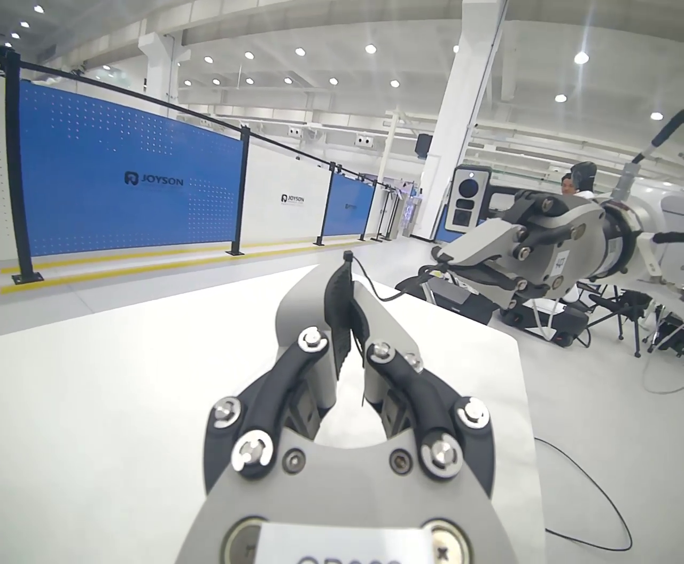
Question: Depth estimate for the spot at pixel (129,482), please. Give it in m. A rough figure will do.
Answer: 0.2 metres

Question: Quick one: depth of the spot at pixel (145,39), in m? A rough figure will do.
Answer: 5.1 metres

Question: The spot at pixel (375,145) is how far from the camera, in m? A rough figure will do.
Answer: 6.7 metres

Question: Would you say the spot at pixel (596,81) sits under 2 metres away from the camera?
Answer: no

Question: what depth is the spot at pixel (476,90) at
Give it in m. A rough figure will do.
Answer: 4.9 metres

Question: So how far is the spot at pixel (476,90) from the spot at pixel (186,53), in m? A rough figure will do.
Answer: 6.6 metres

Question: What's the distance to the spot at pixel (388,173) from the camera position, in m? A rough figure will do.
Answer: 6.9 metres

